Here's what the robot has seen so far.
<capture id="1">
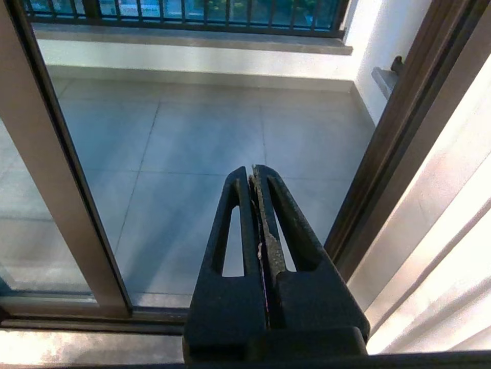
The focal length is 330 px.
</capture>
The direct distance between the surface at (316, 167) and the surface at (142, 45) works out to 1.24 metres.
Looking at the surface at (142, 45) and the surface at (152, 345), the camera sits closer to the surface at (152, 345).
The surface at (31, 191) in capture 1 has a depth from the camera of 0.67 metres.
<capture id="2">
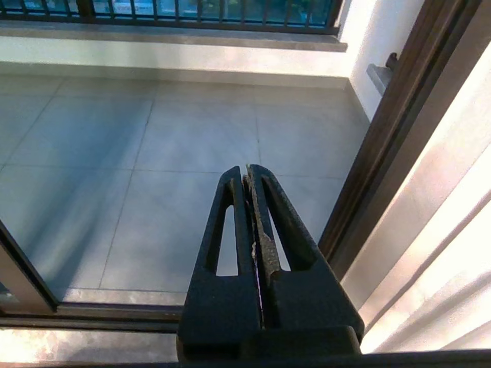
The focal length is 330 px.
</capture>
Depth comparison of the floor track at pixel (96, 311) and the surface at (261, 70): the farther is the surface at (261, 70).
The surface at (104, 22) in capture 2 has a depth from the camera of 1.87 metres.
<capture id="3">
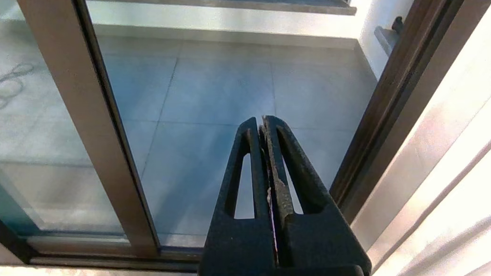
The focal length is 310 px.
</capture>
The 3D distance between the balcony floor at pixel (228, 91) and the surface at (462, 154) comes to 1.35 metres.
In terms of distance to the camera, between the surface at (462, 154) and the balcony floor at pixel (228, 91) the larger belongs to the balcony floor at pixel (228, 91).
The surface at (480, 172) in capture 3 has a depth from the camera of 0.42 metres.
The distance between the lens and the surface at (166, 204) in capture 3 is 1.19 metres.
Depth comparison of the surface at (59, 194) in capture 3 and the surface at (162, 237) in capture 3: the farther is the surface at (162, 237) in capture 3.
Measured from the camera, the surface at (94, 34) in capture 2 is 1.82 metres away.
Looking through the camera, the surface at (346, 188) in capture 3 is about 0.73 metres away.
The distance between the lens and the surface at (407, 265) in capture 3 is 0.57 metres.
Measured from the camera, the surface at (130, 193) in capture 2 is 1.37 metres away.
